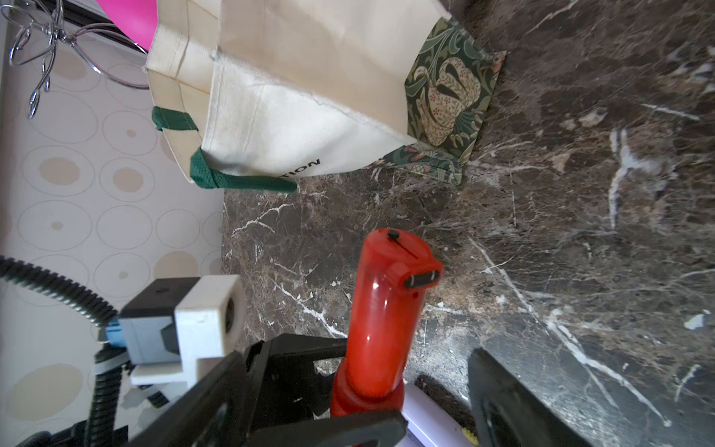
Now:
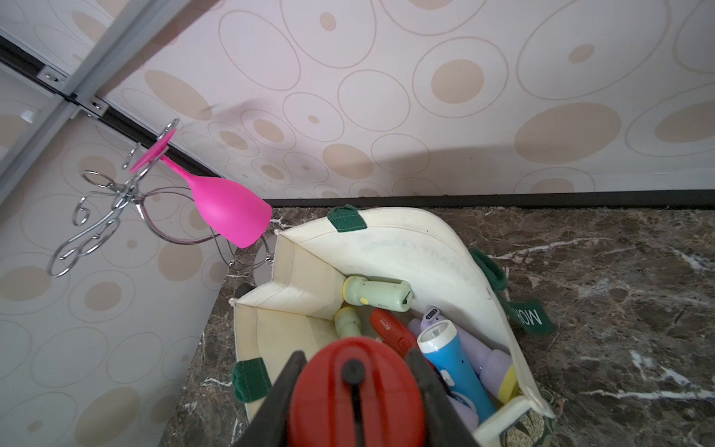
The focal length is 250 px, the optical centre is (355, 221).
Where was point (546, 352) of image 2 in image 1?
[489, 18]
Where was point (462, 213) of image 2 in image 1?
out of view
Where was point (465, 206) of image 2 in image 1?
out of view
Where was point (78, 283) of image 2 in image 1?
[102, 170]
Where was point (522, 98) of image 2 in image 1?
out of view
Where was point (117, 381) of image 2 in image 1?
[171, 246]
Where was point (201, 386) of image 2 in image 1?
[232, 238]
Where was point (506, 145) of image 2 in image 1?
out of view
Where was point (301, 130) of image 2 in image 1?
out of view
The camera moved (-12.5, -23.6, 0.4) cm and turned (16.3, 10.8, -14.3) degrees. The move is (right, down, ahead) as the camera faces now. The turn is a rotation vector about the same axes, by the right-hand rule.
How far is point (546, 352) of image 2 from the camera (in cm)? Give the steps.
Match in image 1: (489, 18)
Lens distortion: small, but non-square pixels can throw off triangulation
Estimated depth ≈ 31.9 cm
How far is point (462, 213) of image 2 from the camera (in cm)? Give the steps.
Match in image 1: out of view, so can't triangulate
Estimated depth ≈ 44.3 cm
